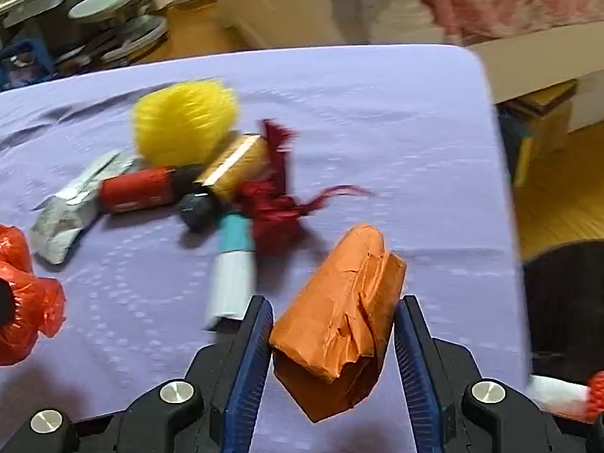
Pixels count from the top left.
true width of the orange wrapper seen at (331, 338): 2.8 centimeters
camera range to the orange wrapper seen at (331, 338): 10.4 centimeters
